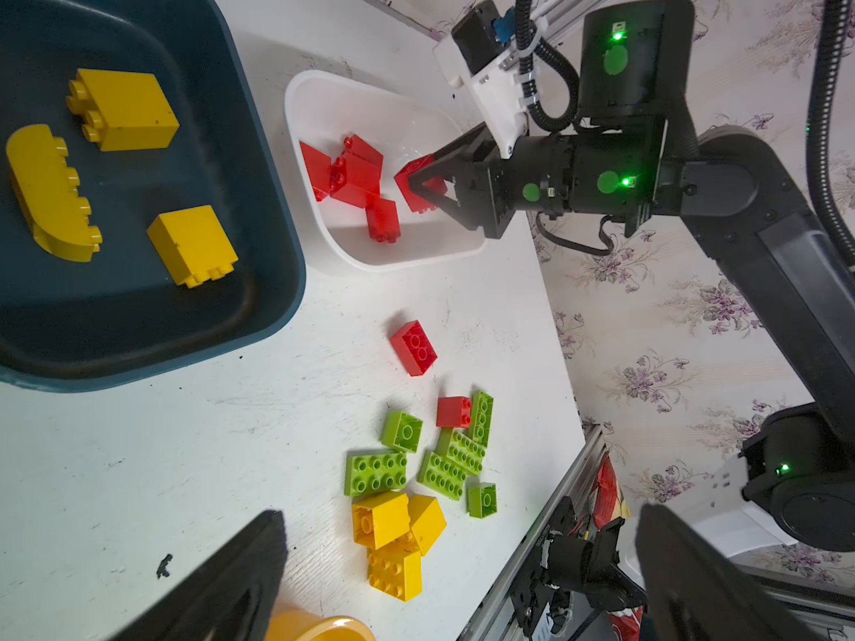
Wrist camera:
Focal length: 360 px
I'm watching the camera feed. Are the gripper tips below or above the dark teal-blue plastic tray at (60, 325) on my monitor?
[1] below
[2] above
1

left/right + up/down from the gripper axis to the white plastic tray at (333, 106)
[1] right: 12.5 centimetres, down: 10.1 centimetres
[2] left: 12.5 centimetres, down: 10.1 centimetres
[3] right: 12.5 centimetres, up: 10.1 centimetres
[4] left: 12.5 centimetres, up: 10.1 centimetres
4

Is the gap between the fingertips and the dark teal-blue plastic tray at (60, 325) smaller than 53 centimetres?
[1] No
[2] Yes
2

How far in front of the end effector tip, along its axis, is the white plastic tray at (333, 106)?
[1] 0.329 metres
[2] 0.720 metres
1

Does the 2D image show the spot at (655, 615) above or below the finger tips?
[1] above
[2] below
2

